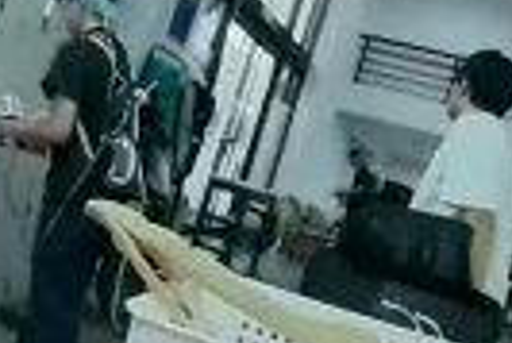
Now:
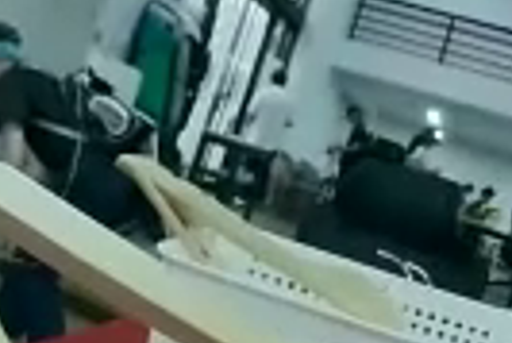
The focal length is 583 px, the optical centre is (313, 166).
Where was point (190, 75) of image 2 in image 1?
[196, 120]
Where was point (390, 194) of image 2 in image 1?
[397, 237]
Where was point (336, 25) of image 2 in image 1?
[341, 69]
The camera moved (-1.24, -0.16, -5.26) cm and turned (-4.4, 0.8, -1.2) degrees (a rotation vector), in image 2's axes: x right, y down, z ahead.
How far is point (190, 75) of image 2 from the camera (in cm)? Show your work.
Match in image 1: (196, 120)
Lens distortion: small
Without the rotation = (196, 120) rotated by (4.4, -0.8, 1.2) degrees = (188, 72)
Disparity in y = 72 - 75 = -3 px, too small to triangulate
Depth by eye ≈ 408.7 cm
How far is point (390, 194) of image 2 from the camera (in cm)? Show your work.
Match in image 1: (397, 237)
Lens distortion: small
Without the rotation = (397, 237) rotated by (4.4, -0.8, 1.2) degrees = (387, 193)
Disparity in x = 387 - 390 = -3 px, too small to triangulate
Depth by eye ≈ 143.9 cm
